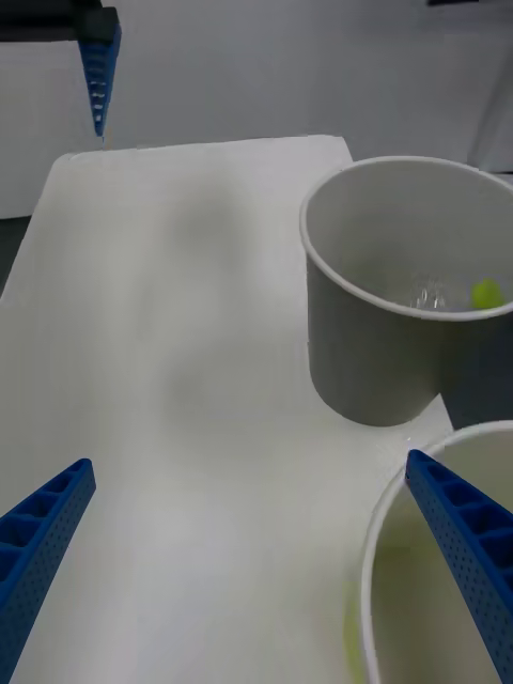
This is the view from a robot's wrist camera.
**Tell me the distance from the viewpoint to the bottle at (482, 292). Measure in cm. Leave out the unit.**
41.0

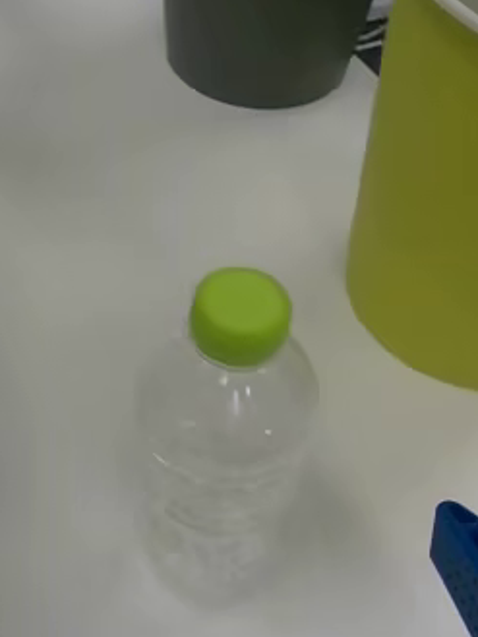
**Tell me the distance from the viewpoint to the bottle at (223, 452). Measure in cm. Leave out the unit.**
25.6

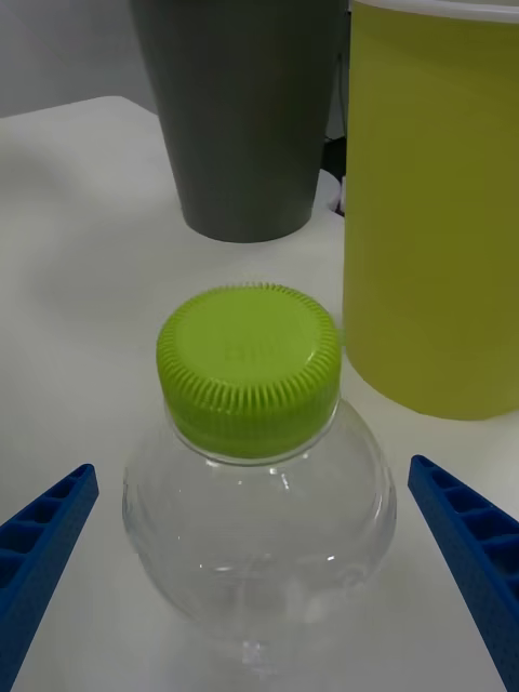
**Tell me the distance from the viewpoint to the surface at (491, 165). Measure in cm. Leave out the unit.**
17.0

